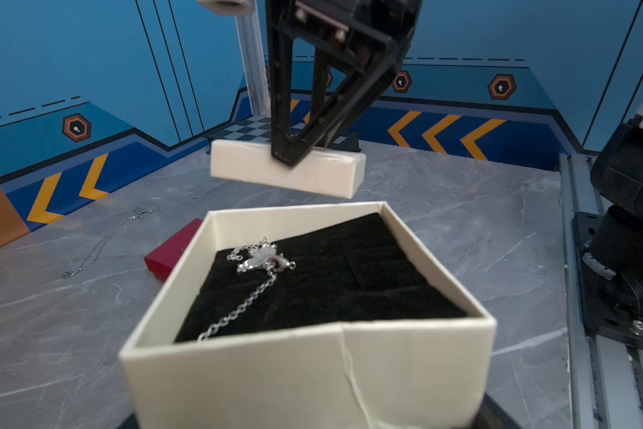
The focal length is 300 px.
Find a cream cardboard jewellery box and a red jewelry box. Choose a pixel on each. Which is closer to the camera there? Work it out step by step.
Cream cardboard jewellery box: at (333, 382), depth: about 6.3 cm
Red jewelry box: at (161, 259), depth: about 35.6 cm
Depths: 6.3 < 35.6
Closer: cream cardboard jewellery box
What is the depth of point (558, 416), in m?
0.236
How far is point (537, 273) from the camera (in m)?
0.349
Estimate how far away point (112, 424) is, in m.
0.250
